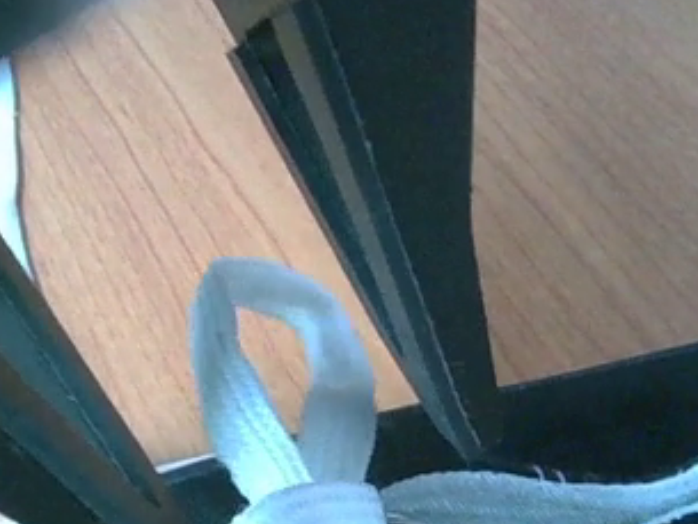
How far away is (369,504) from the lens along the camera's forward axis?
0.10m

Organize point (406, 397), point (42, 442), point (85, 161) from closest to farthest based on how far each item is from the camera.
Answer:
point (42, 442)
point (406, 397)
point (85, 161)

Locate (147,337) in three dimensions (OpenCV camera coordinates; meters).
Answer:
(-0.050, 0.019, 0.216)

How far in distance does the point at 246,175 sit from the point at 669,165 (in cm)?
9.8

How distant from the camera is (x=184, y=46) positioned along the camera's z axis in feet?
0.83

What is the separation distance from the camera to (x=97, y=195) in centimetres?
23.8

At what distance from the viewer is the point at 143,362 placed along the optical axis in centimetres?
21.4

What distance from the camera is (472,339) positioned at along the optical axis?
0.354 ft

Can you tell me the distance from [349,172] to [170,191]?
144 millimetres

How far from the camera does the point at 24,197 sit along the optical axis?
244 millimetres

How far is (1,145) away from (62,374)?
0.15 meters

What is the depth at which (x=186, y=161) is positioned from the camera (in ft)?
0.77

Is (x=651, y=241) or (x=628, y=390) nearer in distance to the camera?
(x=628, y=390)

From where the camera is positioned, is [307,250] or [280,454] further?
[307,250]

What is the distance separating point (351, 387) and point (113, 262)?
121 mm

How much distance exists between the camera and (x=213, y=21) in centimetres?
25.4

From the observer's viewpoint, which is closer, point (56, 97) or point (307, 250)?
point (307, 250)

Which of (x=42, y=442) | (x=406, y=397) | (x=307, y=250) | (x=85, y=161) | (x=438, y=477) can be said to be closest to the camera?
(x=42, y=442)

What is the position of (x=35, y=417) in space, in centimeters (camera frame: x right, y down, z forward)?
(-3.4, 1.7, 9.3)

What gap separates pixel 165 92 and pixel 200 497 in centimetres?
12.4

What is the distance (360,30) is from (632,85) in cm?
14.6

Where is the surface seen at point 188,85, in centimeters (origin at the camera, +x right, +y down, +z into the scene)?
(-4.4, -4.8, 24.6)

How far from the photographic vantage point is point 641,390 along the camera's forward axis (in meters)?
0.15
